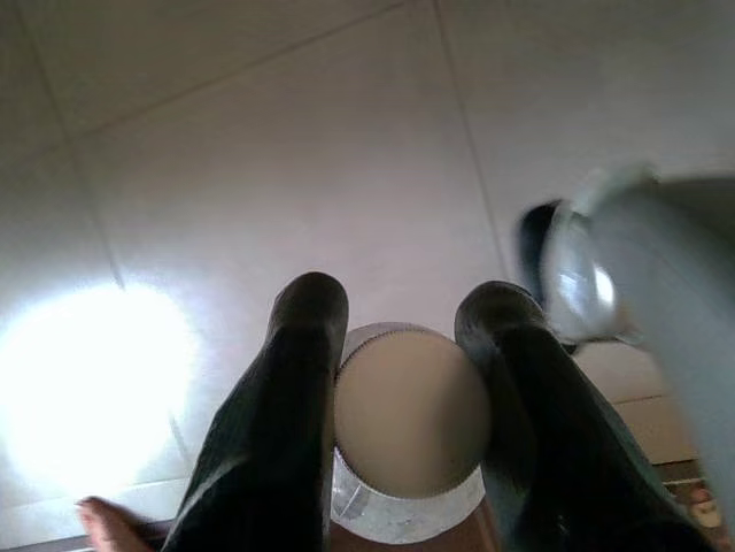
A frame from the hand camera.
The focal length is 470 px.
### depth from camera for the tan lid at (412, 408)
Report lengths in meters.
0.076 meters.

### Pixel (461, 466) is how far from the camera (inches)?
3.0 inches.

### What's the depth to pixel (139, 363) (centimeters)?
Maybe 74.7 centimeters.

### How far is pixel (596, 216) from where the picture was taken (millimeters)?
It's 230 millimeters away.

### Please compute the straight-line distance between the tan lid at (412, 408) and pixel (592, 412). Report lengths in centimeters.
Best guess: 2.7 centimeters.

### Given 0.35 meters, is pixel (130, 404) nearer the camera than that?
No

